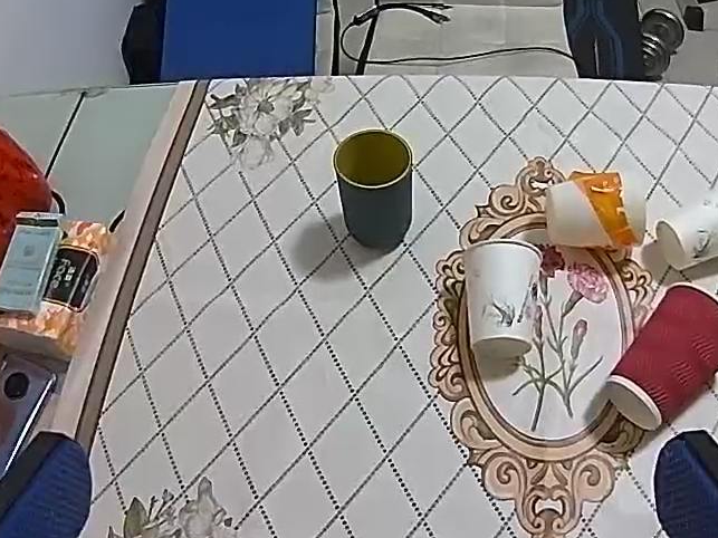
In this image, is the dark green cup at pixel (x=369, y=159) narrower than 27 mm? -> No
What is the true length of the dark green cup at pixel (x=369, y=159), not its size in pixels? Use millimeters. A rough figure will do. Answer in a sentence. -> The actual length of the dark green cup at pixel (x=369, y=159) is close to 111 mm.
Tell which is farther away: the red ribbed cup at pixel (x=686, y=340) or the dark green cup at pixel (x=369, y=159). Answer in a sentence. -> From the camera's viewpoint, the farther of the red ribbed cup at pixel (x=686, y=340) and the dark green cup at pixel (x=369, y=159) is the dark green cup.
Report the point-to-point distance between the dark green cup at pixel (x=369, y=159) and the red ribbed cup at pixel (x=686, y=340). Use millimeters. A rough figure will do. Answer in a sentence. -> In the real scene, the dark green cup at pixel (x=369, y=159) and the red ribbed cup at pixel (x=686, y=340) are separated by 323 mm, point to point.
